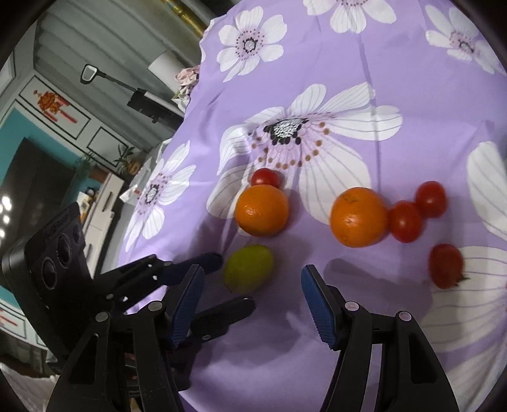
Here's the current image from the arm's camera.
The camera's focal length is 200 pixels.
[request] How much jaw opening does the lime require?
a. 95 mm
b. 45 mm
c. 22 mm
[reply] b
